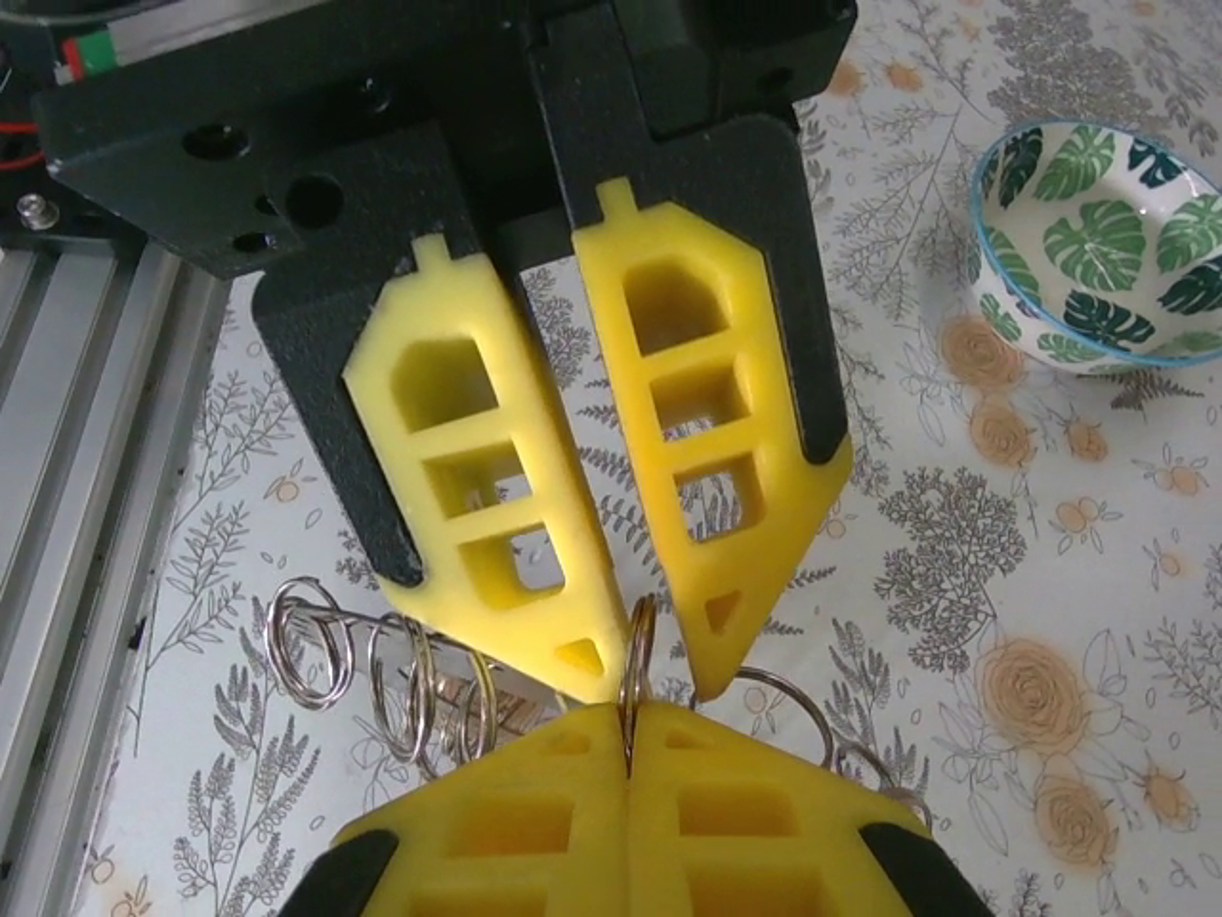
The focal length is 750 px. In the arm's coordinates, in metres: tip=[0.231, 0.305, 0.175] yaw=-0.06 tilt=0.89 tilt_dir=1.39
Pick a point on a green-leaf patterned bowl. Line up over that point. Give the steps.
Green-leaf patterned bowl: at (1096, 249)
Spot straight below the gripper: (545, 784)
Gap right in the image ≈ 0.247 m
Gap up in the image ≈ 0.223 m
Image right, in the arm's axes = (cos(yaw), sin(yaw)) = (cos(-0.06), sin(-0.06)) = (0.998, -0.060)
Image up, in the arm's axes = (-sin(yaw), cos(yaw)) = (0.060, 0.998)
Move = gap right * image right + gap up * image up = 0.247 * (0.998, -0.060) + 0.223 * (0.060, 0.998) = (0.260, 0.208) m
Target = tip + move = (0.231, 0.305) + (0.260, 0.208) = (0.491, 0.513) m
Distance to move = sqrt(0.260^2 + 0.208^2) = 0.333 m
Lined up already (within 0.02 m)? 0.333 >= 0.02, so no
